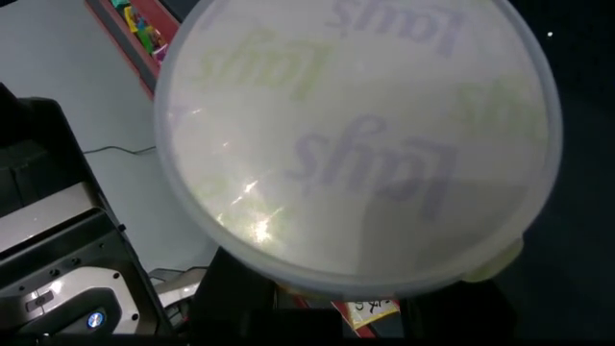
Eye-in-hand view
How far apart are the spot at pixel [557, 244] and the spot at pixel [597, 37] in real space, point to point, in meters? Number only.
0.22
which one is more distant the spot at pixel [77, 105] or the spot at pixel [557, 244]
spot at pixel [77, 105]
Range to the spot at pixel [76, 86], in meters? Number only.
1.51
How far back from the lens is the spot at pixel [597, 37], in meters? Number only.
0.31
